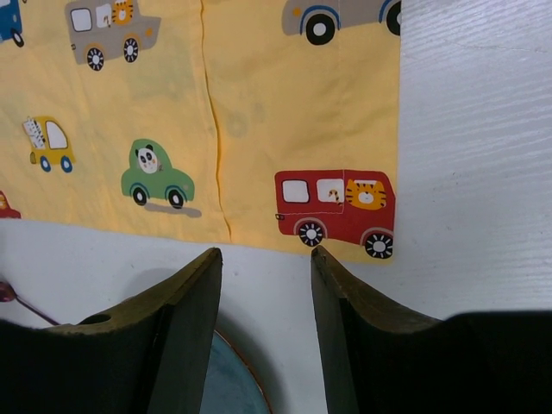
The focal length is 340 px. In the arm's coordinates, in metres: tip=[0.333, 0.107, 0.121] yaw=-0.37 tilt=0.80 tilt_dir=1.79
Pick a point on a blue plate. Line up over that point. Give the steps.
Blue plate: at (233, 392)
Going straight down, the gripper lands at: (338, 209)
Error right in the image ~ -0.091 m
Error up in the image ~ -0.176 m
Image right, in the arm's axes = (cos(yaw), sin(yaw)) = (cos(-0.37), sin(-0.37)) = (0.932, -0.362)
Image up, in the arm's axes = (-sin(yaw), cos(yaw)) = (0.362, 0.932)
Move = error right * image right + error up * image up = -0.091 * (0.932, -0.362) + (-0.176) * (0.362, 0.932) = (-0.149, -0.131) m
Goal = tip + move = (0.333, 0.107) + (-0.149, -0.131) = (0.184, -0.024) m
Length of the move = sqrt((-0.149)**2 + (-0.131)**2) = 0.198 m
Lined up to begin with (within 0.02 m)? 0.198 >= 0.02, so no
